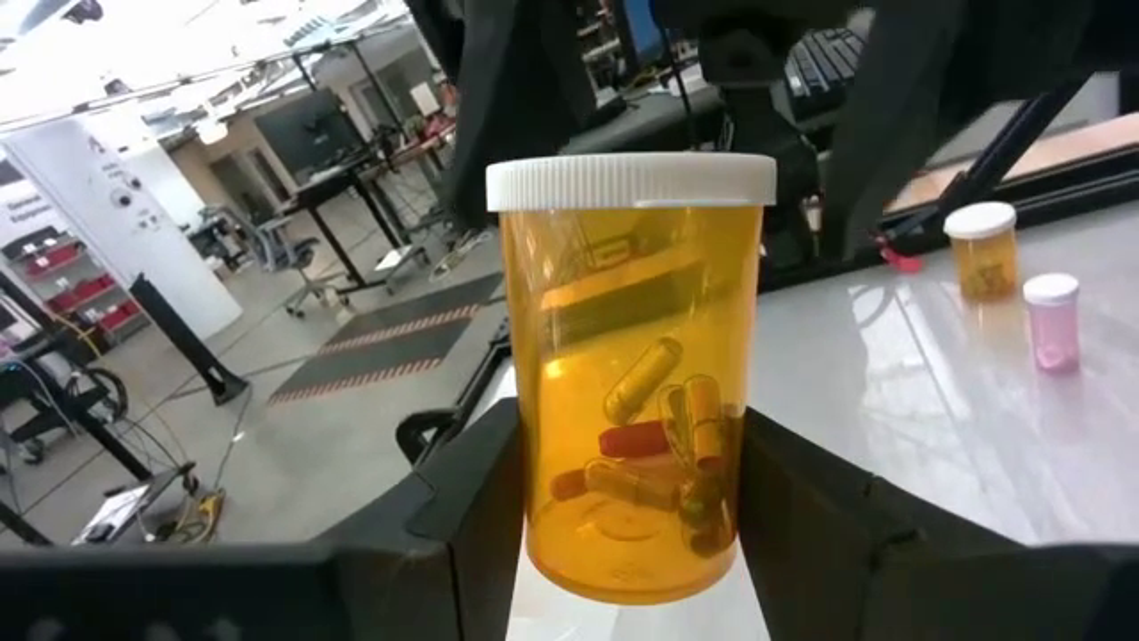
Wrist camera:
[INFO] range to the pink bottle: 0.361m
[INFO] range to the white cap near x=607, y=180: 0.076m
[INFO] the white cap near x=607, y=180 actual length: 0.043m
